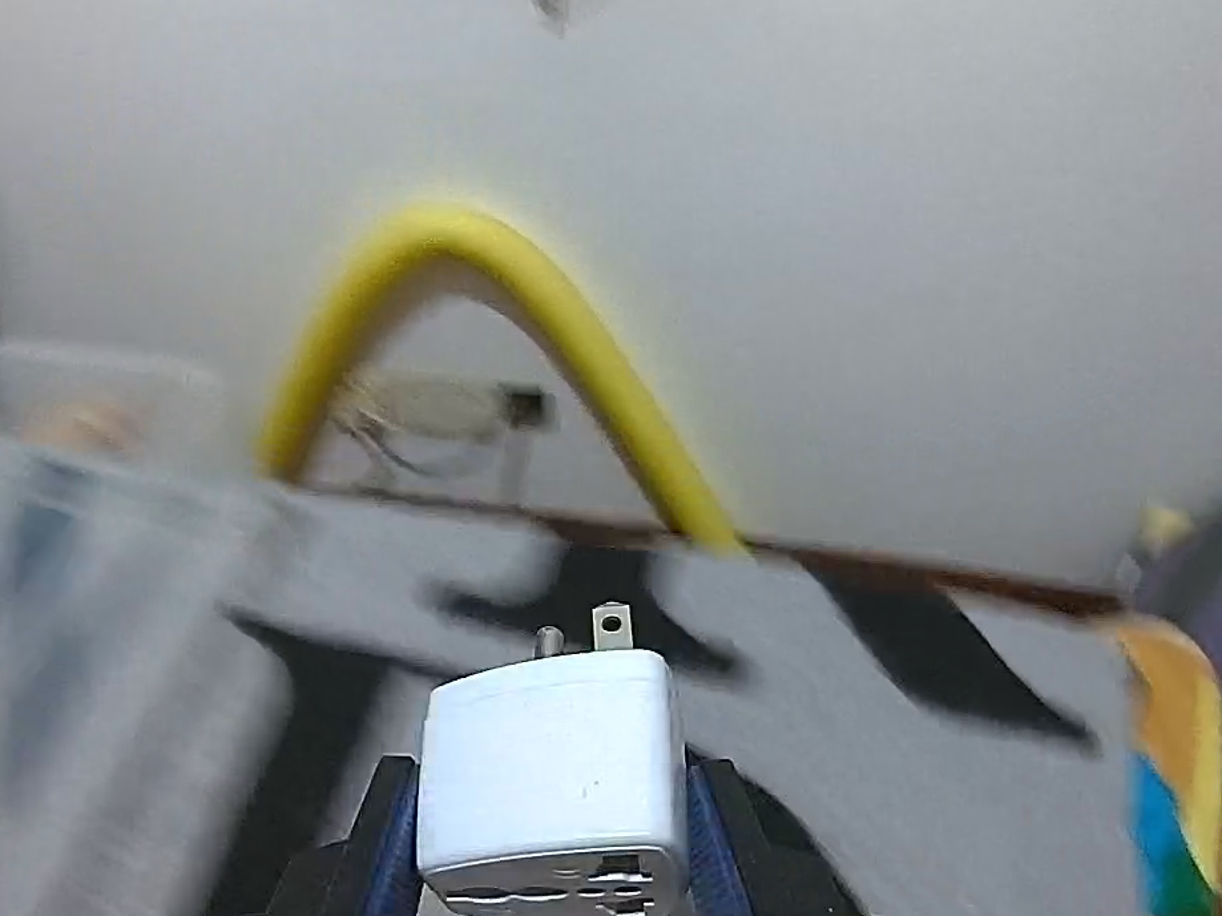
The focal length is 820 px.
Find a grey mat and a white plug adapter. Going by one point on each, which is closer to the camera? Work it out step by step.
Grey mat: pixel (898, 804), depth ≈ 22.7 cm
White plug adapter: pixel (559, 778), depth ≈ 10.9 cm
Comparison: 10.9 < 22.7
Answer: white plug adapter
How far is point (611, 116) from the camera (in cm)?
85.0
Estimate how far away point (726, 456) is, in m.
1.155
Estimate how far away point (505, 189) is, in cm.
94.1
